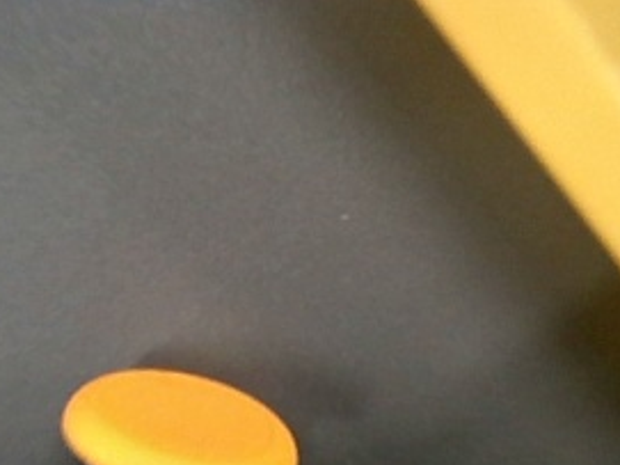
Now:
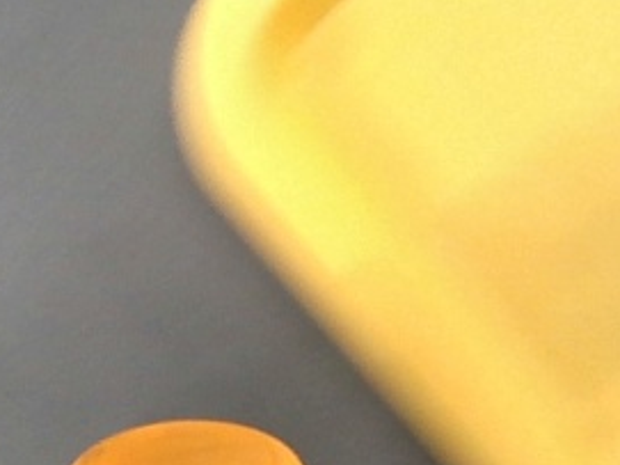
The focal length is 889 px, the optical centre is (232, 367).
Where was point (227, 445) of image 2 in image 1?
moved
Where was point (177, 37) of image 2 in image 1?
out of view
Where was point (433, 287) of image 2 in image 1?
out of view
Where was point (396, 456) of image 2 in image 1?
out of view
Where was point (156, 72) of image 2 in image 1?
out of view
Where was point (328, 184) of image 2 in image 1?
out of view
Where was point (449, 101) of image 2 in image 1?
out of view
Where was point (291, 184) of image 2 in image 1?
out of view
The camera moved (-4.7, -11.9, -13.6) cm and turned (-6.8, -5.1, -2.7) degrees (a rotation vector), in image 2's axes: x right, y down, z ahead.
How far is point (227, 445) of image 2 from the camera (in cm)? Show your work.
Same point in image 1: it moved, so can't triangulate
Estimated depth ≈ 14.5 cm
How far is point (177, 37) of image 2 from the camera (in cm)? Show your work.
Same point in image 1: out of view, so can't triangulate
Estimated depth ≈ 22.5 cm
